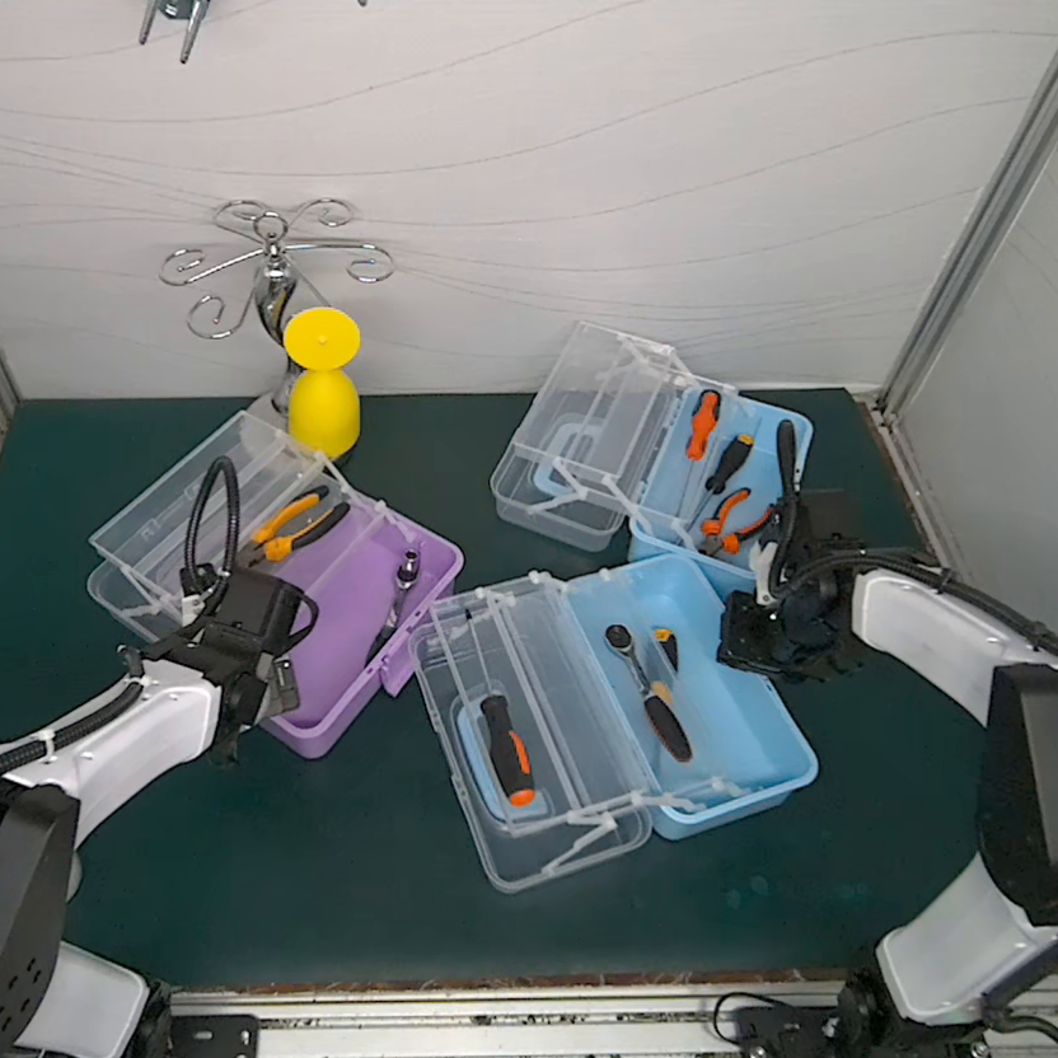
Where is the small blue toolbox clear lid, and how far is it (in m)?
(585, 462), 1.038 m
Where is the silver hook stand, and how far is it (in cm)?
(263, 277), 96.5 cm
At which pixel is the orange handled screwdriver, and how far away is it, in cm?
(710, 410), 110.6 cm
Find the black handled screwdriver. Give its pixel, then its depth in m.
(734, 457), 1.160 m
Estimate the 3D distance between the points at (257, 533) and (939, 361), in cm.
89.5
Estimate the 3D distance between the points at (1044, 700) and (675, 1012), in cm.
45.9
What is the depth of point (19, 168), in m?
1.003
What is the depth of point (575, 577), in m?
0.966
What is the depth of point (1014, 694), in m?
0.496
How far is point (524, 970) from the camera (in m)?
0.796
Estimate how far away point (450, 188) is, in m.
1.042
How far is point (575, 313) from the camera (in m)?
1.160
